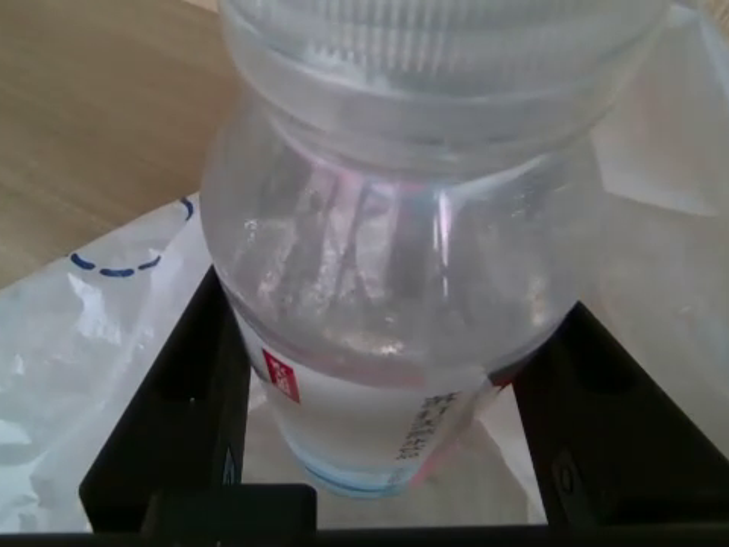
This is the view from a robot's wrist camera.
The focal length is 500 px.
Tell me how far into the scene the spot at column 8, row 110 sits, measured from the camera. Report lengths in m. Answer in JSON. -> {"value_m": 0.289}
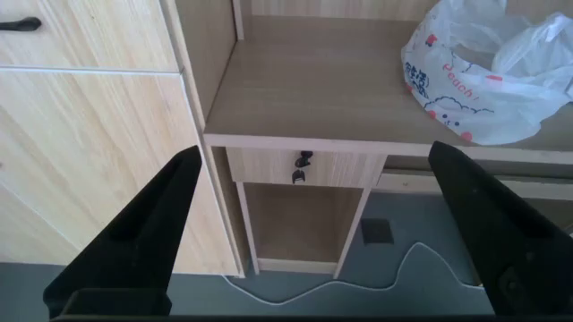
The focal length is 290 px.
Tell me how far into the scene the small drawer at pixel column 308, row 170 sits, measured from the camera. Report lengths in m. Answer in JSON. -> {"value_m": 0.568}
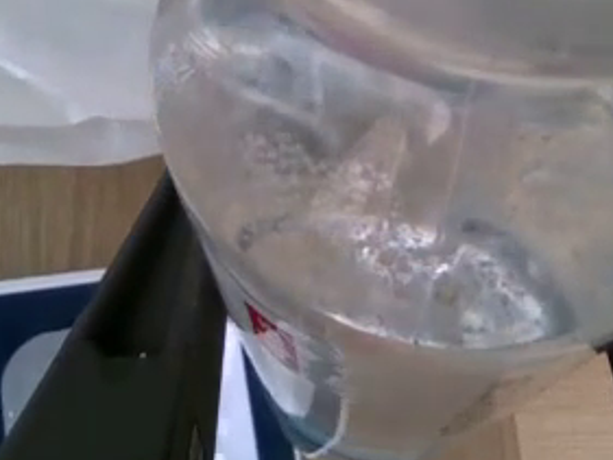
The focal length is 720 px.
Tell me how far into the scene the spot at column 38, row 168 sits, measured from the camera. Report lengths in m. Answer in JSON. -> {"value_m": 0.246}
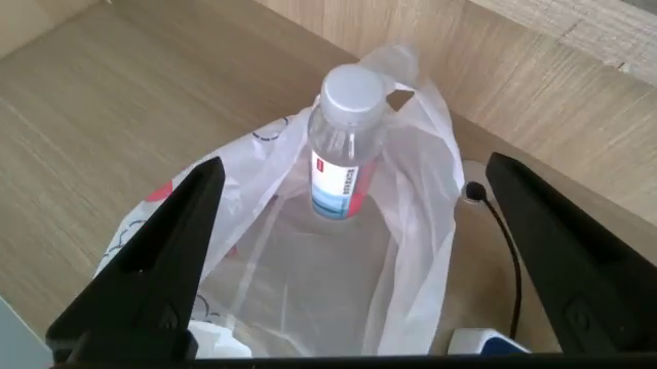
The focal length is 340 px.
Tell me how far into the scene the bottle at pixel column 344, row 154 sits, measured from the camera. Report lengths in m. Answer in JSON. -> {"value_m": 0.236}
